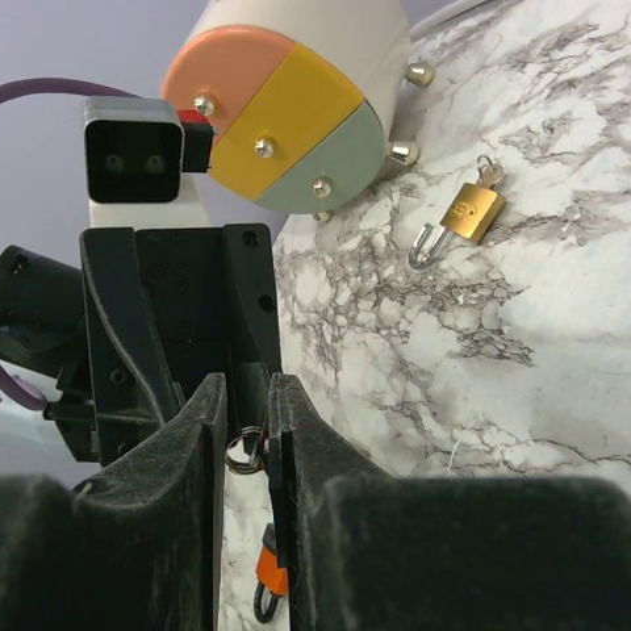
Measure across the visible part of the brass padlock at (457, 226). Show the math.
True size ~ 9.8 cm
Endpoints: (424, 268), (503, 170)
Size in the image = sqrt((503 - 424)**2 + (268 - 170)**2) = 126 px
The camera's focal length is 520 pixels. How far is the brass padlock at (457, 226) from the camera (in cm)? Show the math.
Distance = focal length * true size / size in the image = 520 * 9.8 / 126 = 40.4 cm
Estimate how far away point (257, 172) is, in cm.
59.2
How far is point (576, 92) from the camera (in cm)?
38.1
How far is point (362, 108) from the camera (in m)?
0.479
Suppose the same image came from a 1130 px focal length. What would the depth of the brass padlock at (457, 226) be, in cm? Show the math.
Distance = focal length * true size / size in the image = 1130 * 9.8 / 126 = 87.9 cm
